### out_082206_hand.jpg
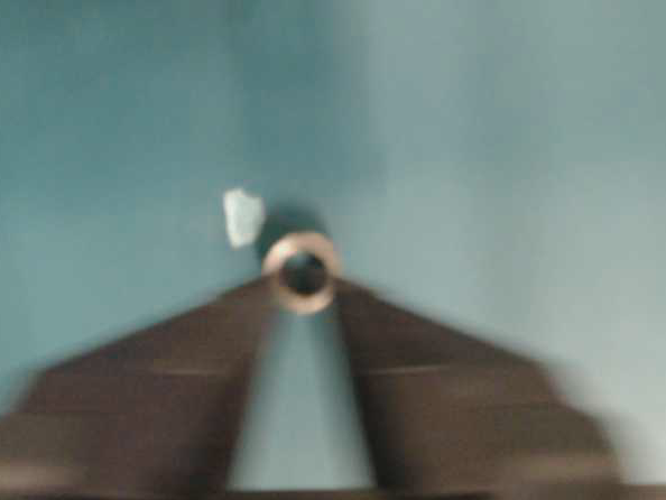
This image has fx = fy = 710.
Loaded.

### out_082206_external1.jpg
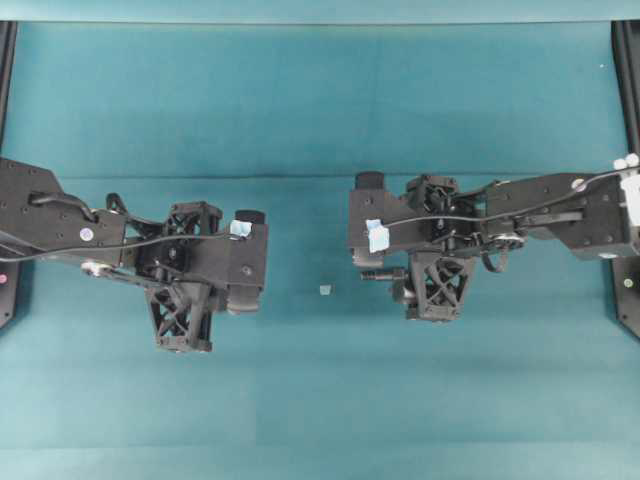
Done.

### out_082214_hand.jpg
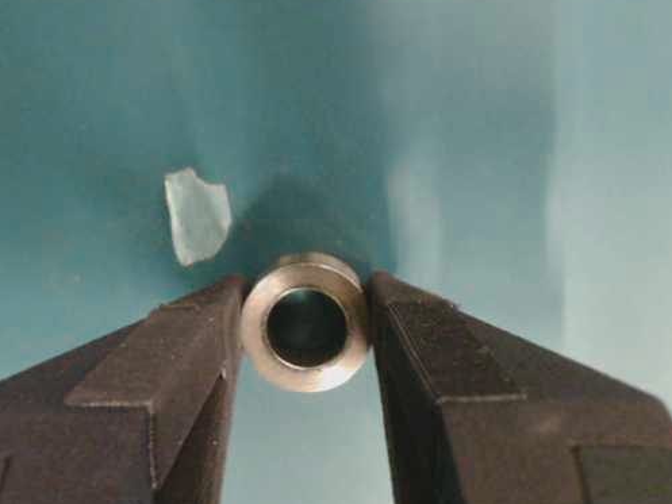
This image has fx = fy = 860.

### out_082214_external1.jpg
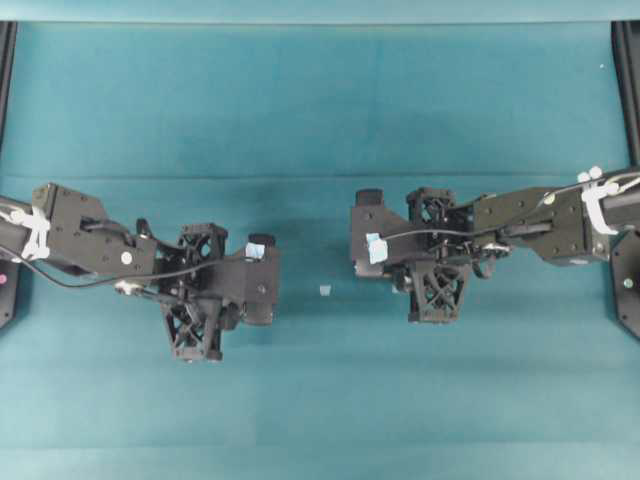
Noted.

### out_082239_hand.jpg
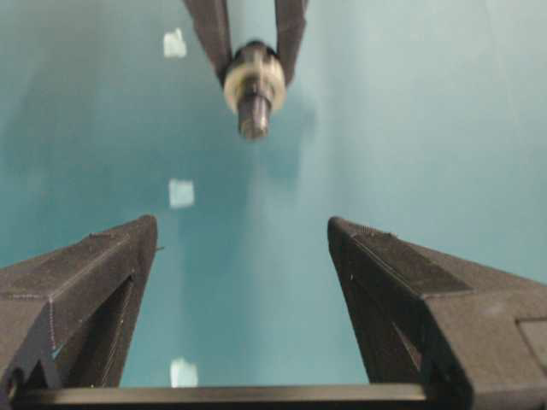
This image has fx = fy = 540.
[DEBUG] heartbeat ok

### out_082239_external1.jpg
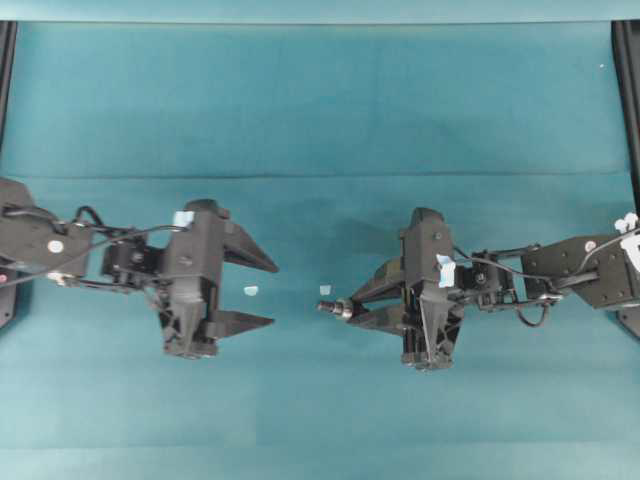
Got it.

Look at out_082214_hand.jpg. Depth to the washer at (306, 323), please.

About 176 millimetres from the camera.

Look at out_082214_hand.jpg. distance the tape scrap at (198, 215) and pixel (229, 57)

Straight line: 31 millimetres.

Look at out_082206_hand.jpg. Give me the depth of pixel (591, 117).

Looks like 235 millimetres.

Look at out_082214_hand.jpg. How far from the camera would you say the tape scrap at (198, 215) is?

Close to 167 millimetres.

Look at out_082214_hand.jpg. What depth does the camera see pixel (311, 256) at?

165 millimetres, roughly.

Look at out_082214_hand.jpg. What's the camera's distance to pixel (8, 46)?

It's roughly 159 millimetres from the lens.

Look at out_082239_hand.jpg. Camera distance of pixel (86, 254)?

I'd say 109 millimetres.

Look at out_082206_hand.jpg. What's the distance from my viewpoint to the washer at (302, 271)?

The depth is 231 millimetres.

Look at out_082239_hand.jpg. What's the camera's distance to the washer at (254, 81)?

The camera is 217 millimetres from the washer at (254, 81).

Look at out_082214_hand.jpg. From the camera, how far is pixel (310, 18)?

The depth is 160 millimetres.

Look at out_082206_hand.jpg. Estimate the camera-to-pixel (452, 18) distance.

Roughly 229 millimetres from the viewpoint.

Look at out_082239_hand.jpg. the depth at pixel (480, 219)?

That's 286 millimetres.

